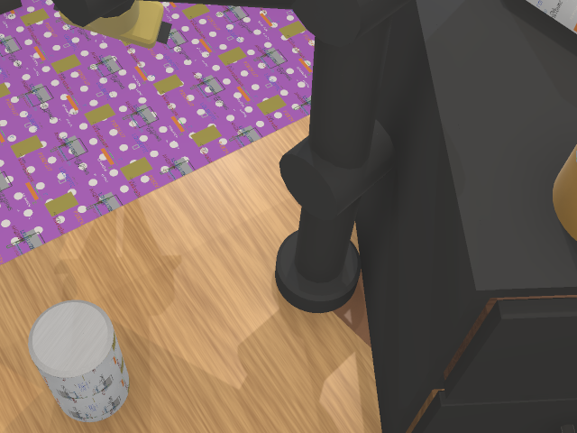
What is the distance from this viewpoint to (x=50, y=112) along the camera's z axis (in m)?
1.94

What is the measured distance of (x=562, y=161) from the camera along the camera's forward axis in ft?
1.62

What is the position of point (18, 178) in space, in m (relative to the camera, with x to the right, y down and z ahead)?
(-0.621, -0.088, 1.833)

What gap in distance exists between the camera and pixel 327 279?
29.76 inches

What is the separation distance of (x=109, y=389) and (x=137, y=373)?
7.2 centimetres

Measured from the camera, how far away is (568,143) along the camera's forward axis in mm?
501

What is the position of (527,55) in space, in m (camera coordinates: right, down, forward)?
(0.163, -0.110, 0.539)

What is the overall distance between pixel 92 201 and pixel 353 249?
115.1 cm

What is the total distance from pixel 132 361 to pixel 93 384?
10.7 cm

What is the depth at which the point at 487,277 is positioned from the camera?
1.465ft

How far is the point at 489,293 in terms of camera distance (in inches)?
17.58

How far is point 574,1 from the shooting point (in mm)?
536

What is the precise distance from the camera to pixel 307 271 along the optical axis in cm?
74.8

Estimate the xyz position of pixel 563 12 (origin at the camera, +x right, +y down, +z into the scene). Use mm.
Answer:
(190, -142, 549)

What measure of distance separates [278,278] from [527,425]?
26.7cm

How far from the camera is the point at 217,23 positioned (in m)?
2.12
